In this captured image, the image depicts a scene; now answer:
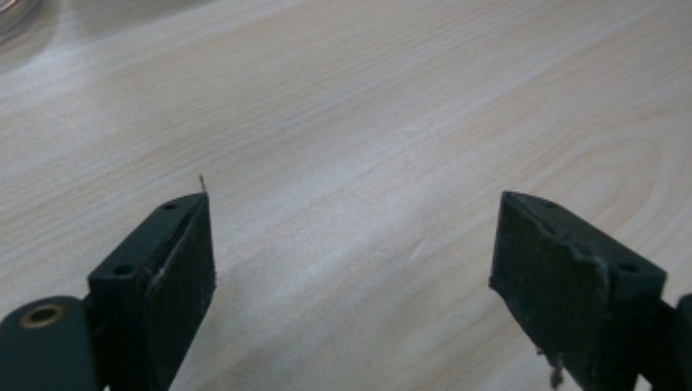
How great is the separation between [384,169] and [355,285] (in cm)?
4.0

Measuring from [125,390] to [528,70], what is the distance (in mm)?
172

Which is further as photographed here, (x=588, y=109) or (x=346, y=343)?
(x=588, y=109)

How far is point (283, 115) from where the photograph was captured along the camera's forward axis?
141mm

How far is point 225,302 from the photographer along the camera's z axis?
4.24 inches

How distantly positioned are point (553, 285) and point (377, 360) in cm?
4.9

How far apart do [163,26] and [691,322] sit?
0.168 metres

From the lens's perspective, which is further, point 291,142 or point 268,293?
point 291,142

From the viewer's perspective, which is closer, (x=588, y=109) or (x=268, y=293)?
(x=268, y=293)

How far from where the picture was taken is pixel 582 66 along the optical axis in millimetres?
177

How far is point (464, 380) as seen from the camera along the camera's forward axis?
0.109 meters

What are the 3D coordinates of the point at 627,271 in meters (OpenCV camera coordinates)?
(0.042, 0.011, 0.065)

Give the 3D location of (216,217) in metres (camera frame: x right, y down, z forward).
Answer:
(-0.037, 0.006, 0.119)

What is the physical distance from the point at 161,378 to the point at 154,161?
0.077 m

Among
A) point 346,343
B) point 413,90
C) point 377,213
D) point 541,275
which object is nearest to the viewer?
point 541,275

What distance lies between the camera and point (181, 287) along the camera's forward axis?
0.072m

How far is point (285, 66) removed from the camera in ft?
0.497

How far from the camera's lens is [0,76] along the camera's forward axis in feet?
0.424

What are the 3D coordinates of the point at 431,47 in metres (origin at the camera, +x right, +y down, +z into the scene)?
(0.034, -0.059, 0.169)

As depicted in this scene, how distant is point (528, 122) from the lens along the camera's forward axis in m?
0.157

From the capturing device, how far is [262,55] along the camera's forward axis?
6.00 inches

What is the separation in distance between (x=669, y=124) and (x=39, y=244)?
0.717 feet

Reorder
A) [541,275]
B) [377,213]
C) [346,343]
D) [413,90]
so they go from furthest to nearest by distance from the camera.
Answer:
[413,90] > [377,213] > [346,343] > [541,275]
